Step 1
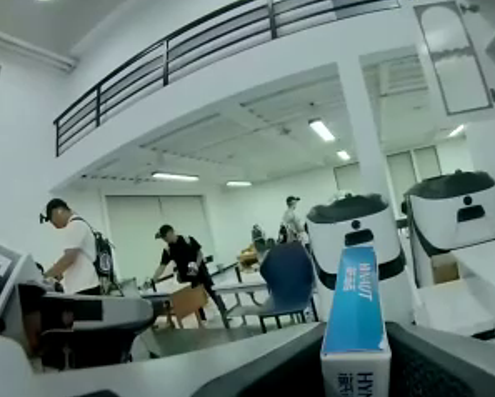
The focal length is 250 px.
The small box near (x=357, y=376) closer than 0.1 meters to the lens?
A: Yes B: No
A
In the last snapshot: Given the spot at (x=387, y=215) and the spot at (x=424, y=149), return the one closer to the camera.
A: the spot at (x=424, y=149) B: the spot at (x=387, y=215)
B
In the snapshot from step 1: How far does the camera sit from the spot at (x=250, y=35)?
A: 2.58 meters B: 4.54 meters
A
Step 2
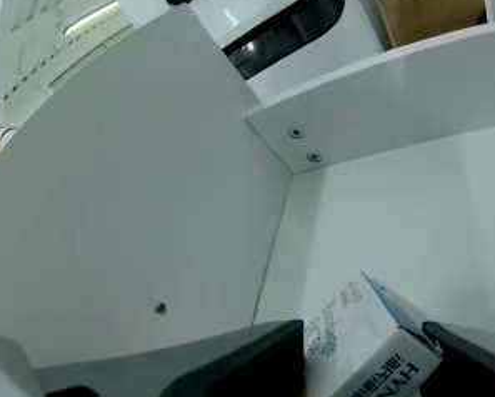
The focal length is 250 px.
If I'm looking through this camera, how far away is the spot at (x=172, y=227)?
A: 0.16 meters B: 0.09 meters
A
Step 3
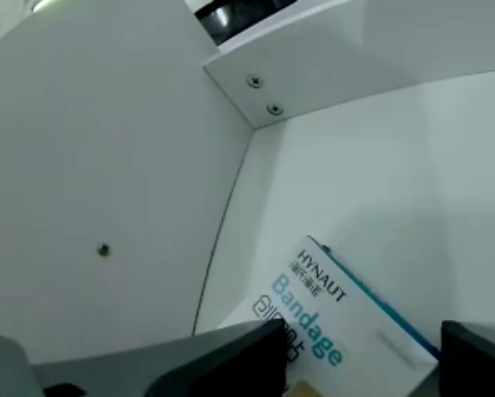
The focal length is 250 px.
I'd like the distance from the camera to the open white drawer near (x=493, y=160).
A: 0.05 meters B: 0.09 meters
B
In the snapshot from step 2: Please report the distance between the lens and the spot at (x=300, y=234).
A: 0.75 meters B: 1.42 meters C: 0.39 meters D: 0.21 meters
D
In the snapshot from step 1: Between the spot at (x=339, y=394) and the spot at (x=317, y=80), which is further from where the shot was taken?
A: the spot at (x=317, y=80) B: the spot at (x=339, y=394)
A
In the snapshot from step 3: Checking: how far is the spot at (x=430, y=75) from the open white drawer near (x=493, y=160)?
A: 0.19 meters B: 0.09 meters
B
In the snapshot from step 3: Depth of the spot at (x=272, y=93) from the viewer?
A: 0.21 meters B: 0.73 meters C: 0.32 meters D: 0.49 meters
A
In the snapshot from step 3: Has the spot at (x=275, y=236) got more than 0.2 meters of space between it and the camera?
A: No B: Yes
A
